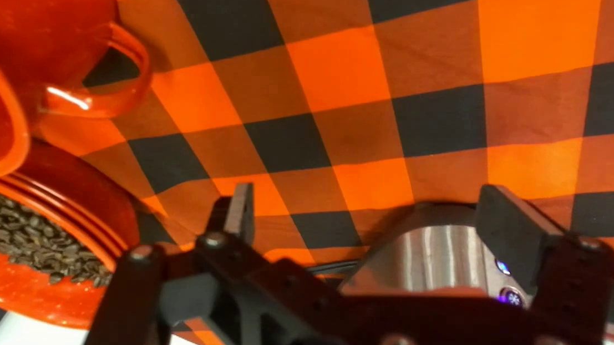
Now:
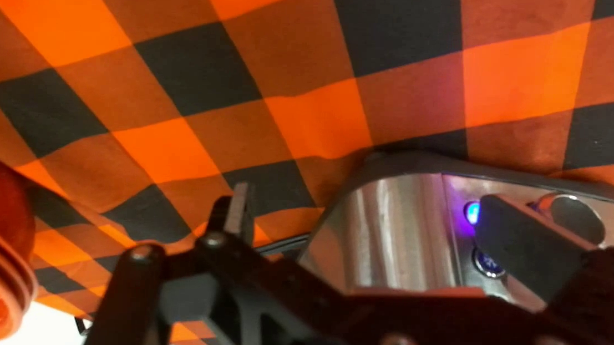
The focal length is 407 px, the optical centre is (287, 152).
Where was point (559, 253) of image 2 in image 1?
on the gripper
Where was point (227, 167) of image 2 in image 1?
[296, 211]
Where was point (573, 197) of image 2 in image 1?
hidden
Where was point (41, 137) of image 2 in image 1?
[160, 178]
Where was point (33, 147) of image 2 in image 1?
[153, 185]
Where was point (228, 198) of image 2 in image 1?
on the gripper
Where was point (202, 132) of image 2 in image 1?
[281, 185]
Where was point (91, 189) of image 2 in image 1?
[188, 218]
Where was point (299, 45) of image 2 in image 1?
[364, 134]
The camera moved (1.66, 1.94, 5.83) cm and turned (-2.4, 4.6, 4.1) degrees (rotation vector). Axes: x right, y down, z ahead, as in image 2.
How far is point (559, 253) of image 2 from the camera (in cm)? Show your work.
Same point in image 1: it moves with the camera, so can't triangulate
Estimated depth ≈ 11.3 cm
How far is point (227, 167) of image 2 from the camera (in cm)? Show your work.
Same point in image 1: (296, 211)
Lens distortion: small
Without the rotation = (296, 211) rotated by (2.4, -4.6, -4.1) degrees = (267, 194)
Disparity in x = 267 - 227 = 40 px
Pixels from centre = 267 - 287 = -20 px
Depth = (focal length × move right - pixels from centre × move ahead) / disparity = (407 × 1.66 - (-20) × 5.83) / 40 = (675.62 - (-116.6)) / 40 = 792.22 / 40 = 19.8 cm
